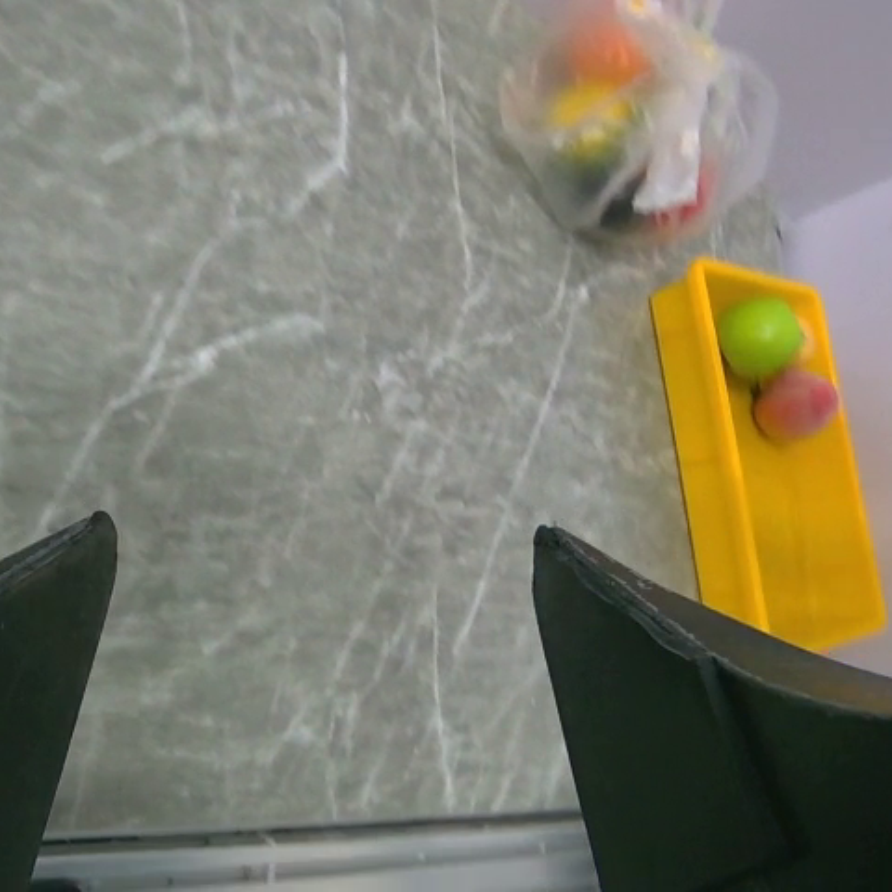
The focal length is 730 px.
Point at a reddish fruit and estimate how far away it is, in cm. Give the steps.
Position in the image: (798, 402)
Opposite edges: (771, 382), (820, 430)
Size in the image = √((820 − 771)² + (430 − 382)²) = 69 px
True size ≈ 6.8 cm
Distance from the camera = focal length × true size / size in the image = 730 × 6.8 / 69 = 71.9 cm
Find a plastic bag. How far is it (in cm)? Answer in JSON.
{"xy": [632, 112], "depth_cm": 60.2}
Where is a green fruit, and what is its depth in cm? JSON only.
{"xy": [762, 335], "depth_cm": 70.6}
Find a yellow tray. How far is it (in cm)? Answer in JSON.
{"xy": [725, 504], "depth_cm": 64.5}
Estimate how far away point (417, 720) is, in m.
0.480
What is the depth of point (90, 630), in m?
0.136
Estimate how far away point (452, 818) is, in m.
0.482
